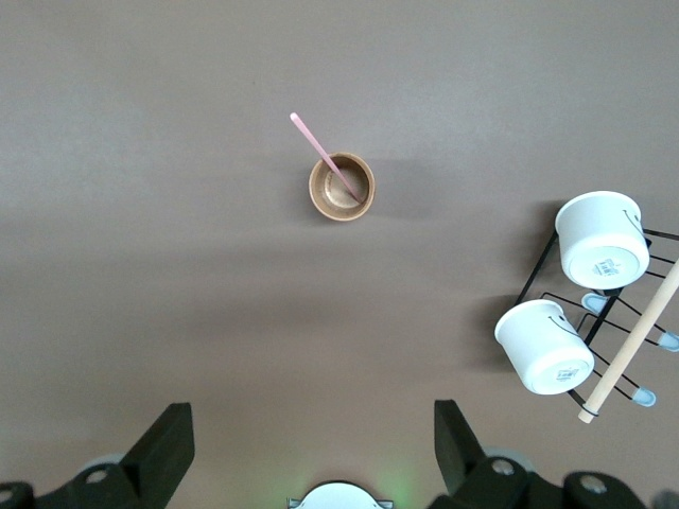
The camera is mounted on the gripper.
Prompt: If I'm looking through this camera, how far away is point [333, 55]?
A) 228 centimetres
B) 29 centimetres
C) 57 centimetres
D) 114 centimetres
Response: C

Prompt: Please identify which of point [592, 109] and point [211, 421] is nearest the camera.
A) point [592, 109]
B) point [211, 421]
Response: A

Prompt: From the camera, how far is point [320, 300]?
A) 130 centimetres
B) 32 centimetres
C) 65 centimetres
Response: C

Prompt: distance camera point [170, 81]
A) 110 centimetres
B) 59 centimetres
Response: B

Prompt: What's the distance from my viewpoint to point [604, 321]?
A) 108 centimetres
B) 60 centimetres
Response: B

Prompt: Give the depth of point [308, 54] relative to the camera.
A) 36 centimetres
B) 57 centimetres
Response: B

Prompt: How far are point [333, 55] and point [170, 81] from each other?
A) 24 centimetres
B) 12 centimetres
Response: A

